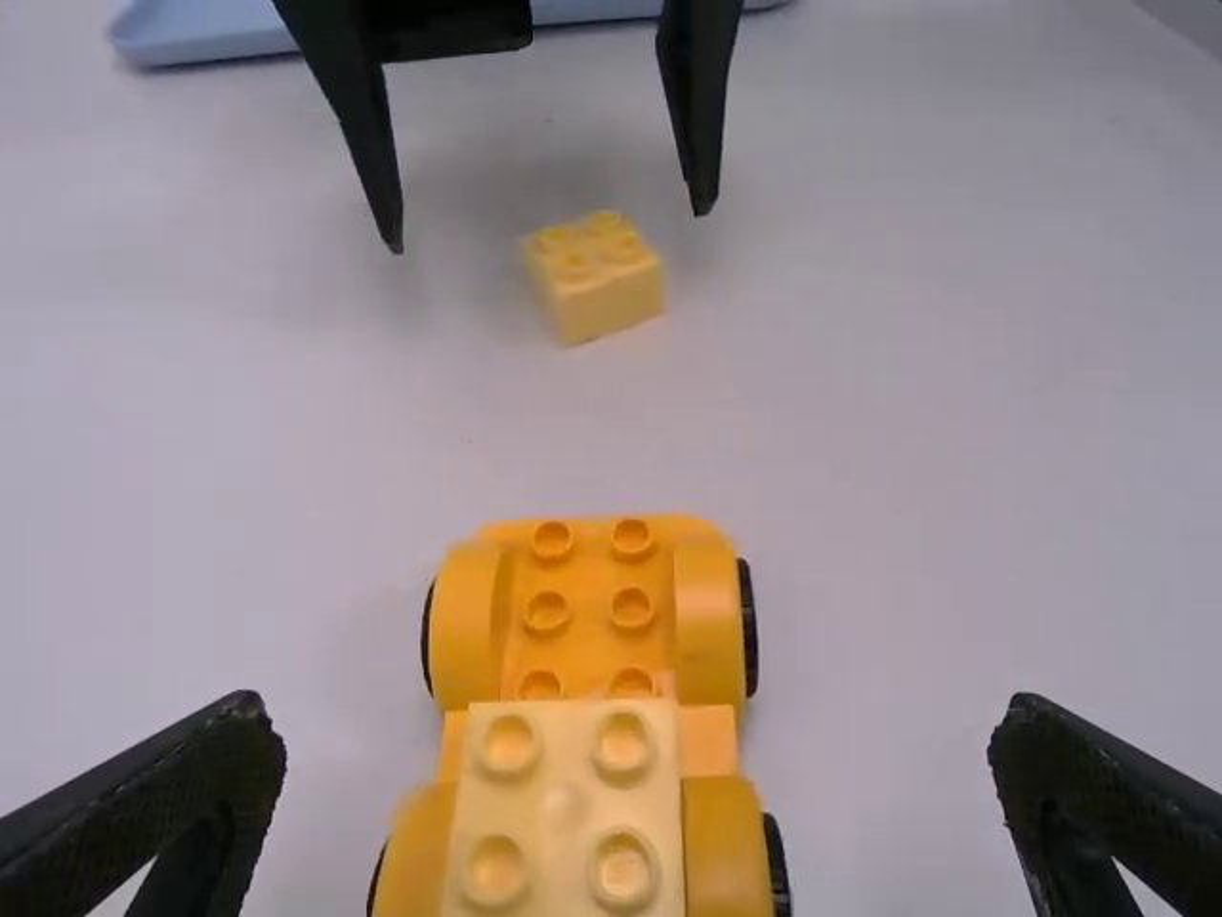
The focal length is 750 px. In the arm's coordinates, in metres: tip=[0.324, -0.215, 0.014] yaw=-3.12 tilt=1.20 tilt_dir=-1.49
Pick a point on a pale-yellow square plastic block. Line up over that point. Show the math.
Pale-yellow square plastic block: at (566, 812)
Spot straight below the gripper: (642, 769)
Error right in the picture ≈ -0.011 m
Error up in the picture ≈ -0.006 m
Picture right, in the arm's axes = (cos(yaw), sin(yaw)) = (cos(-3.12), sin(-3.12)) = (-1.000, -0.022)
Picture up, in the arm's axes = (-sin(yaw), cos(yaw)) = (0.022, -1.000)
Move = error right × picture right + error up × picture up = -0.011 × (-1.000, -0.022) + (-0.006) × (0.022, -1.000) = (0.011, 0.006) m
Target = tip + move = (0.324, -0.215) + (0.011, 0.006) = (0.335, -0.209) m
Length of the move = √(0.011² + 0.006²) = 0.013 m
Lined up to begin with (within 0.02 m)? 0.013 < 0.02, so yes
